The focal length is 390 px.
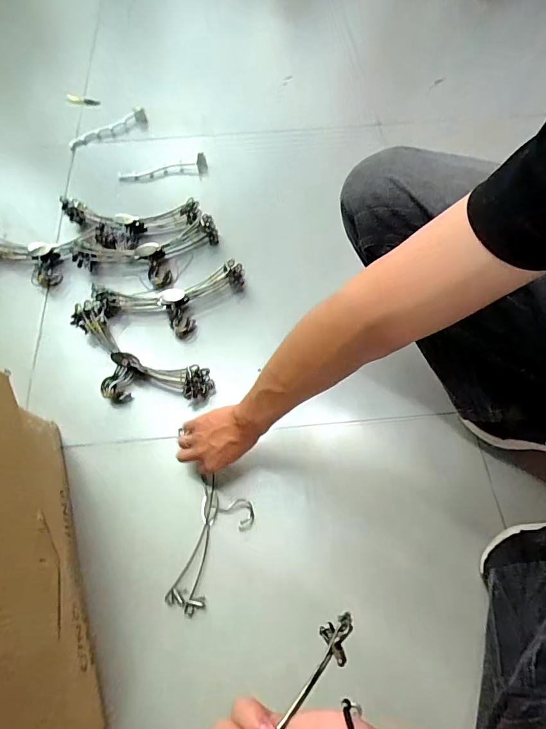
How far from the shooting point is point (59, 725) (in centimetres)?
41.2

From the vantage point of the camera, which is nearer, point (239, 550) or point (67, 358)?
point (239, 550)

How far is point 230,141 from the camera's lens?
38.08 inches

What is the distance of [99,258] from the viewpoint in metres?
0.796

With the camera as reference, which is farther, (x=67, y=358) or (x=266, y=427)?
(x=67, y=358)

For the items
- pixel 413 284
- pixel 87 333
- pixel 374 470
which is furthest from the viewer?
pixel 87 333

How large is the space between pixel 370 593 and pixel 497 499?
0.247 metres

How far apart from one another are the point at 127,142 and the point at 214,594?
104.1cm

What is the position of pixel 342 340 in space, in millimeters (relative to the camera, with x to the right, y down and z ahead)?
(60, -21, 344)

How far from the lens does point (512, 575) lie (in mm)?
493

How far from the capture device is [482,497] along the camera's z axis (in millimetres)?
626

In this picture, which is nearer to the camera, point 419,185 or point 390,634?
point 419,185

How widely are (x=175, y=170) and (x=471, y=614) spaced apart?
1.044 metres

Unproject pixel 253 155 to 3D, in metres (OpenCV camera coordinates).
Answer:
(-0.050, -0.538, 1.011)

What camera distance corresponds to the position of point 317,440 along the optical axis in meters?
0.682

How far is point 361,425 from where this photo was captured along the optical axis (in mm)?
689

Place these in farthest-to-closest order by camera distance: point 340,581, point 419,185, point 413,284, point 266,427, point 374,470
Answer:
point 374,470
point 340,581
point 266,427
point 419,185
point 413,284

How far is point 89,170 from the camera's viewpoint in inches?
42.62

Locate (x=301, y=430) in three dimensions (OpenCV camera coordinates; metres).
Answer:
(0.050, 0.115, 0.685)

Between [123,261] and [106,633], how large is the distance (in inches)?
25.35

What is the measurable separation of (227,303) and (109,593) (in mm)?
528

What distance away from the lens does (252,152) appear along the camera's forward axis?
1004 mm

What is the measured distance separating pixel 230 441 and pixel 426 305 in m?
0.343
